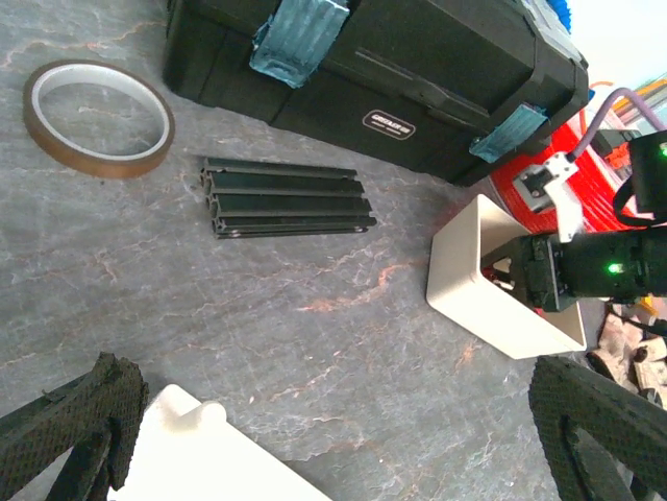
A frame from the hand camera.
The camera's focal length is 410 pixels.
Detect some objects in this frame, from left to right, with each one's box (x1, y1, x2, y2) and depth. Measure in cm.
- brown tape roll: [23, 59, 175, 178], 26.3 cm
- black toolbox: [164, 0, 588, 186], 35.0 cm

